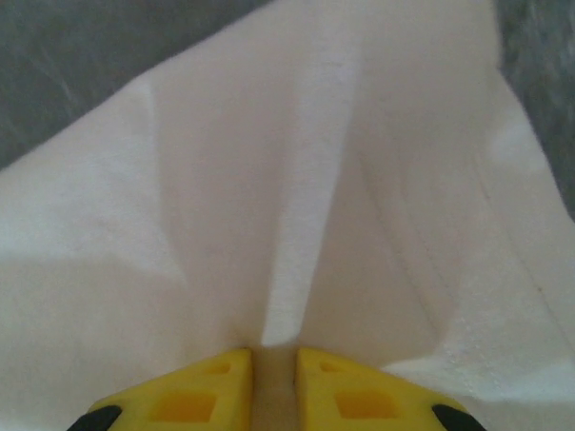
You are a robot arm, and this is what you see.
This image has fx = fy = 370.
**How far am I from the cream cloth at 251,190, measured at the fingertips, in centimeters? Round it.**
roughly 4 centimeters

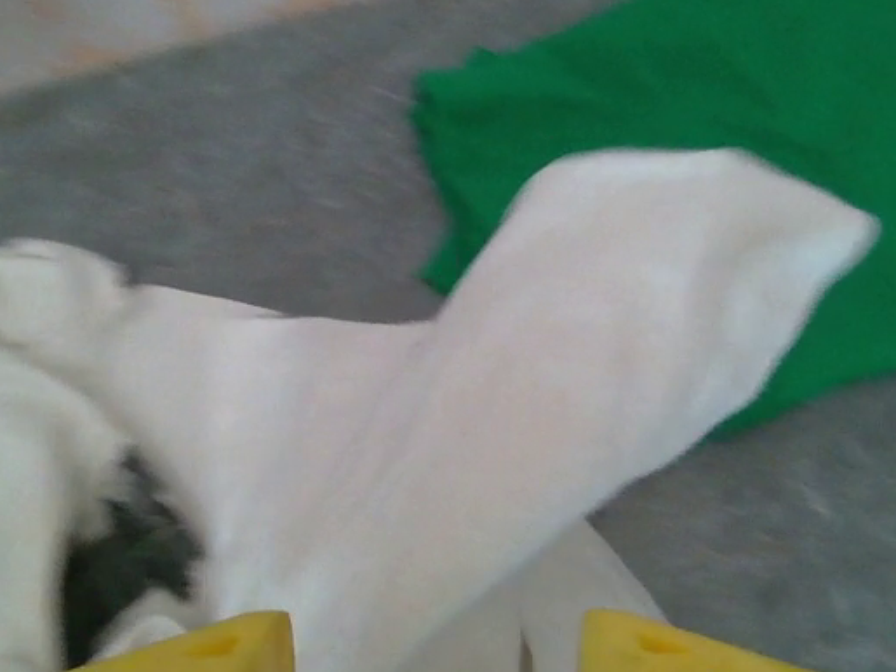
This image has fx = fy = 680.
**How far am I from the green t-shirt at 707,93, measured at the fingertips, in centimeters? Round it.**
roughly 30 centimeters

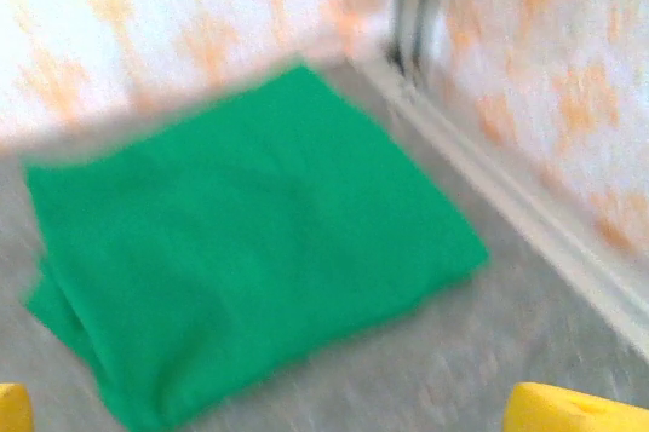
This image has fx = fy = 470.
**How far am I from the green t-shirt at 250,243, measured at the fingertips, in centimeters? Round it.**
roughly 18 centimeters

